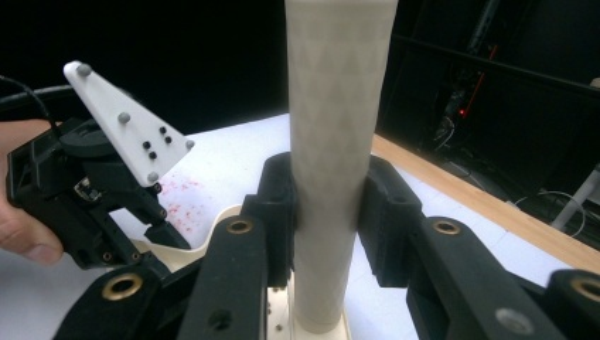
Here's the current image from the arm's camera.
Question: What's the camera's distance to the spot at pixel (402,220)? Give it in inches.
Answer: 3.0 inches

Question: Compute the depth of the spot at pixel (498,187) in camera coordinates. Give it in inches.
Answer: 64.9 inches

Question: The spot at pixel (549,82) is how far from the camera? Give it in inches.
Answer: 33.3 inches

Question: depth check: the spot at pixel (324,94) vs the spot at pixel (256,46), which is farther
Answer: the spot at pixel (256,46)

